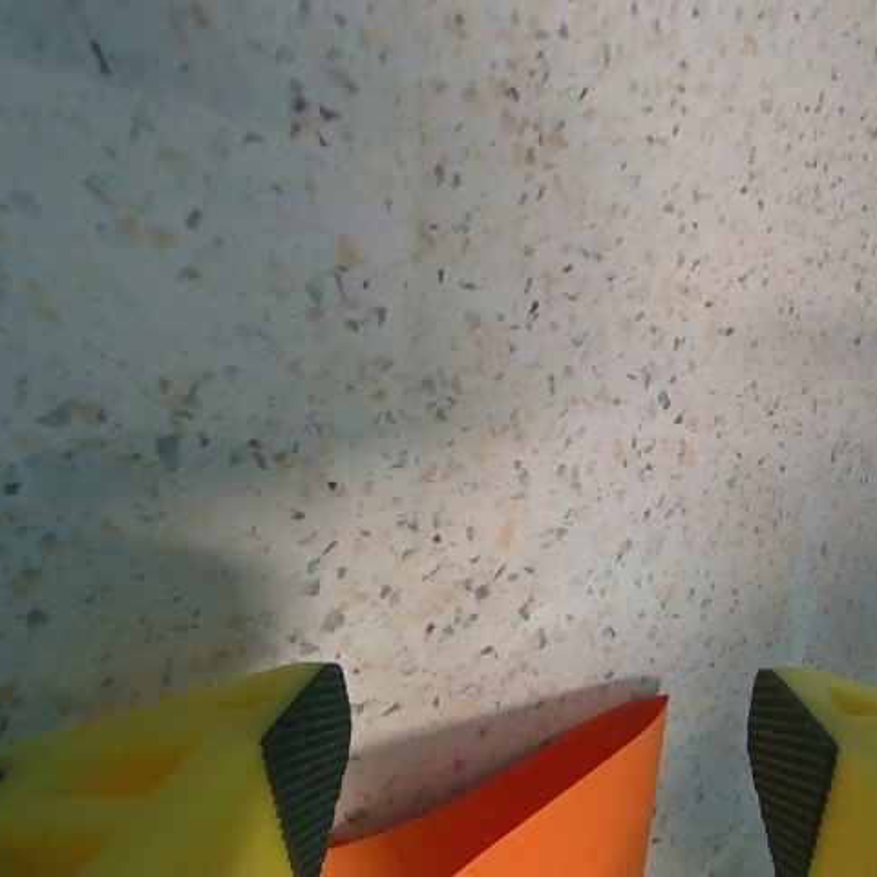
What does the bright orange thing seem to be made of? It seems to be made of folded paper or thin card.
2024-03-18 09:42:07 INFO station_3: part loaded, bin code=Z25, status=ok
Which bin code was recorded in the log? The recorded bin code is Z25.
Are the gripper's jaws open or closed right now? They are open
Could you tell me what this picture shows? Two yellow gripper fingers with dark ribbed pads are held over a pale speckled surface, with a folded orange sheet between them at the bottom.
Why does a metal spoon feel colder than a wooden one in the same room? Metal conducts heat away from your hand faster than wood does.
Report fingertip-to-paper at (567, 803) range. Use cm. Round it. 5 cm.
